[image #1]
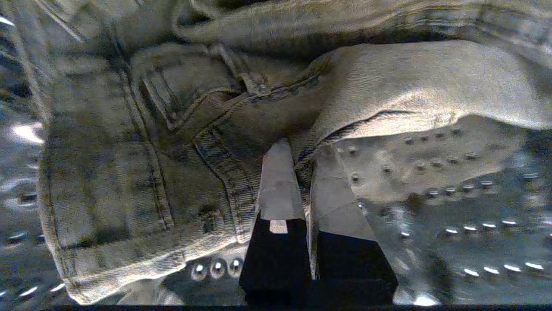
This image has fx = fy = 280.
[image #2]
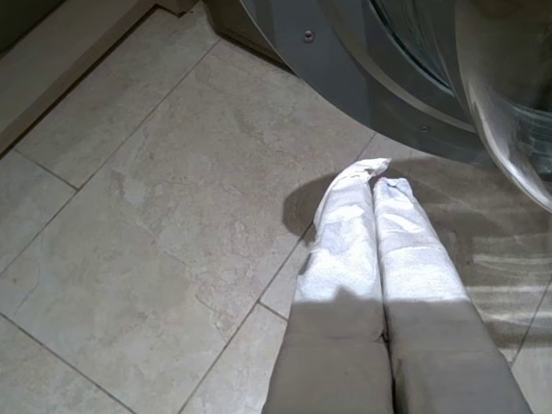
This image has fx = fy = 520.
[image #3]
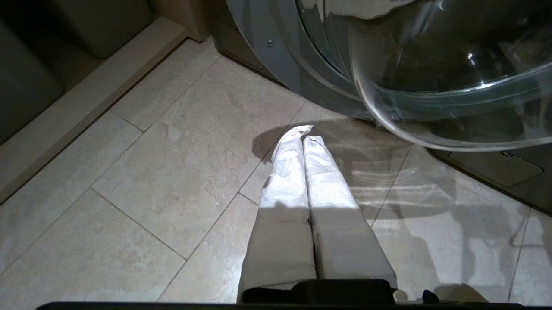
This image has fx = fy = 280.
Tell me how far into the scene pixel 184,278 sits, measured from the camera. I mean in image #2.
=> 772 mm
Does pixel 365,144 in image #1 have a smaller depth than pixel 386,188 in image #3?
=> yep
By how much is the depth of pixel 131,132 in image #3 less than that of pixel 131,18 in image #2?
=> 144 mm
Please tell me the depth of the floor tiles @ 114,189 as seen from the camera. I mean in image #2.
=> 848 mm
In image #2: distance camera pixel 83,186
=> 855 mm
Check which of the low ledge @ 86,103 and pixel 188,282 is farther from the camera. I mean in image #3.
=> the low ledge @ 86,103
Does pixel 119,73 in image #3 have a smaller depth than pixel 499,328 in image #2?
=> nope
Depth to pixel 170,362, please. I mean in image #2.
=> 717 mm
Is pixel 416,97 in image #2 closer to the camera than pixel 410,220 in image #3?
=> yep
